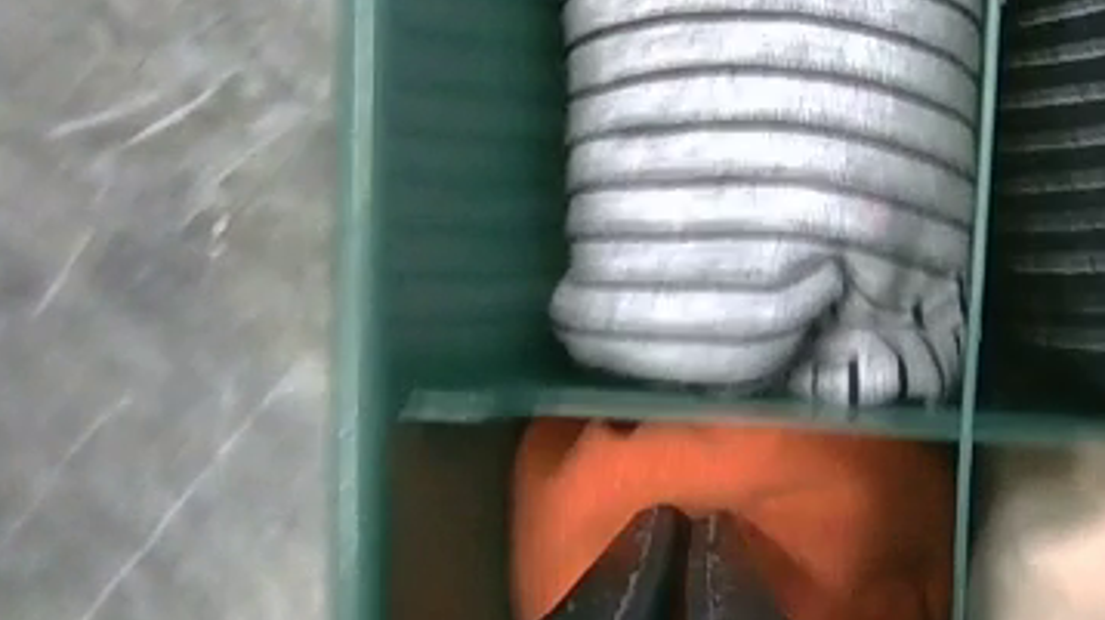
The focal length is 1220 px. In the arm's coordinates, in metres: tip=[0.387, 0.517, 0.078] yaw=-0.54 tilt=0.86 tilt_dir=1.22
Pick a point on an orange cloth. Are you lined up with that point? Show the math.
Orange cloth: pixel (847, 516)
Spot straight below the gripper: (764, 484)
Offset right in the image: about 0.021 m
Offset up in the image: about 0.003 m
Image right, in the arm's axes = (cos(yaw), sin(yaw)) = (cos(-0.54), sin(-0.54)) = (0.858, -0.514)
Image up, in the arm's axes = (-sin(yaw), cos(yaw)) = (0.514, 0.858)
Move = offset right * image right + offset up * image up = 0.021 * (0.858, -0.514) + 0.003 * (0.514, 0.858) = (0.020, -0.008) m
Target = tip + move = (0.387, 0.517) + (0.020, -0.008) = (0.407, 0.509) m
Distance to move = sqrt(0.020^2 + (-0.008)^2) = 0.022 m
Lined up (within 0.02 m)? 0.022 >= 0.02, so no
